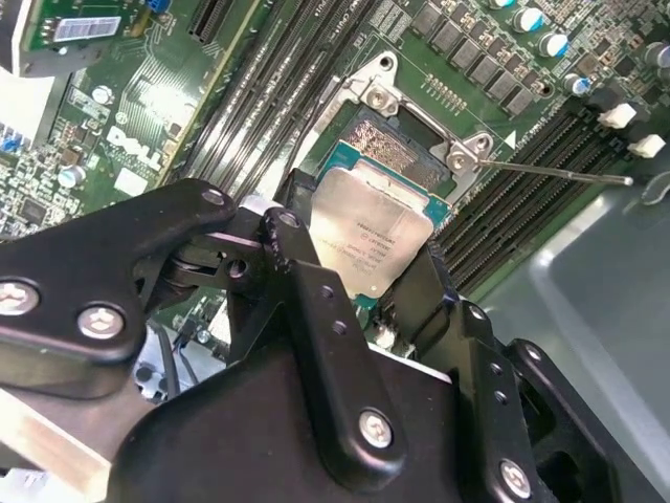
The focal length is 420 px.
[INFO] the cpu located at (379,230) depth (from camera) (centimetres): 14.6
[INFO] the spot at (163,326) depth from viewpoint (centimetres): 25.0
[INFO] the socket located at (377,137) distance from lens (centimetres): 18.5
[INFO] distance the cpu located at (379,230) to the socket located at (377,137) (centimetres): 5.8
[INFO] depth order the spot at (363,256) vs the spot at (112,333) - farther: spot at (363,256)
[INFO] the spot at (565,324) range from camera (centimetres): 18.2
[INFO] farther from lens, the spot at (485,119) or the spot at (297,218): spot at (485,119)
